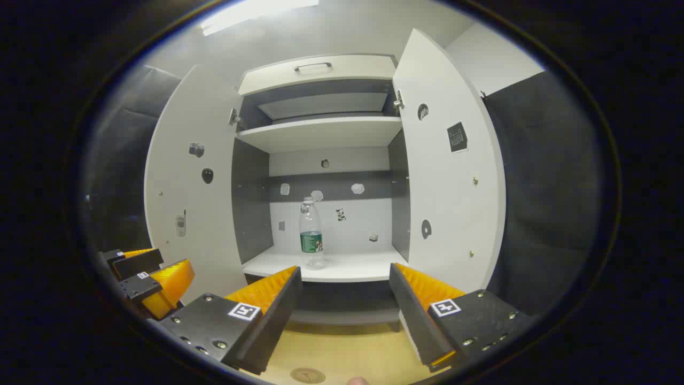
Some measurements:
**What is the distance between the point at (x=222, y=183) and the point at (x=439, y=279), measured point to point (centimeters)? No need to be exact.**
approx. 53 cm

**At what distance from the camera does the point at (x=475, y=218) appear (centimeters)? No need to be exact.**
approx. 16 cm

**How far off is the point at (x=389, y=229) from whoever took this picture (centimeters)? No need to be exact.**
approx. 66 cm

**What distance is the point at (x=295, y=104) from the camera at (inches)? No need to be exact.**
approx. 22 in

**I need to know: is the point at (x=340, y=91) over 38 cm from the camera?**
yes

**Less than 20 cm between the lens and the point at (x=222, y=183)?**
no

